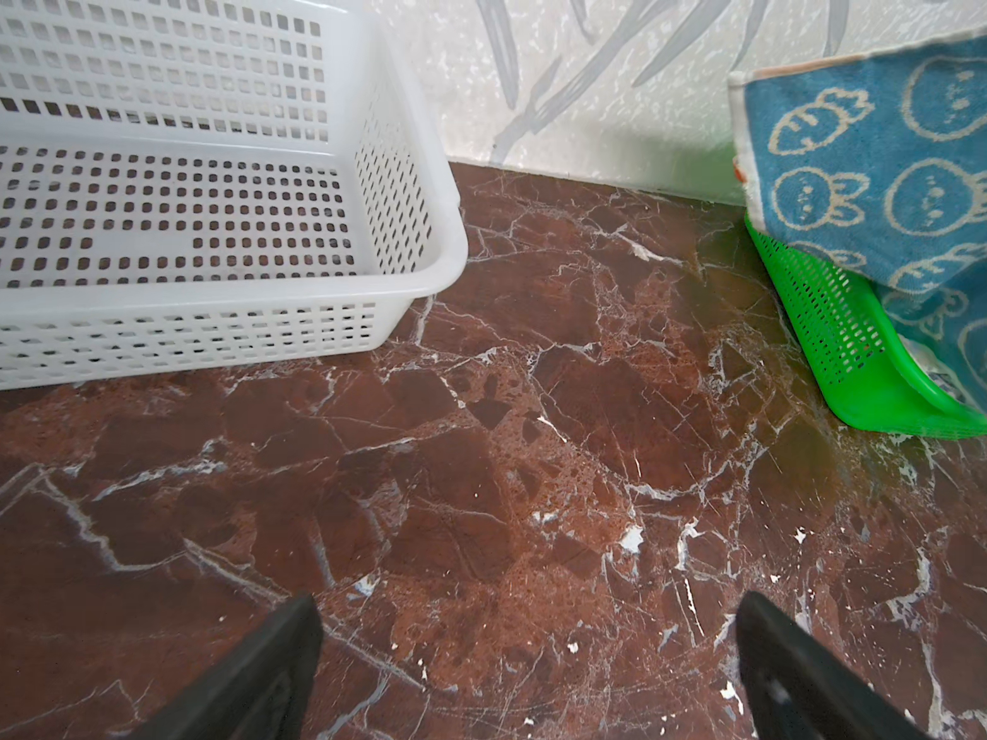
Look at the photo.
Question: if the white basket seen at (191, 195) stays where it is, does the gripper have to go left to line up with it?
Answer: Yep.

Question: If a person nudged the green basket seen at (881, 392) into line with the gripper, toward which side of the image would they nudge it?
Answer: Left.

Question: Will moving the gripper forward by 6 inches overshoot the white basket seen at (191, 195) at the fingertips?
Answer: Nope.

